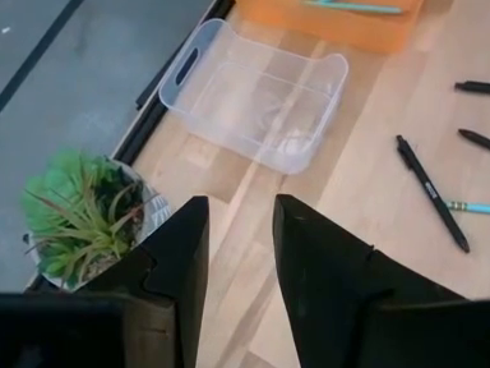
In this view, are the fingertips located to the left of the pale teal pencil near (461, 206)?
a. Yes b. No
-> a.
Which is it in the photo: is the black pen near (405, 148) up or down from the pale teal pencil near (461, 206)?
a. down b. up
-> b.
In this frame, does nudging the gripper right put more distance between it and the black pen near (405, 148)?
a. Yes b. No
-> b.
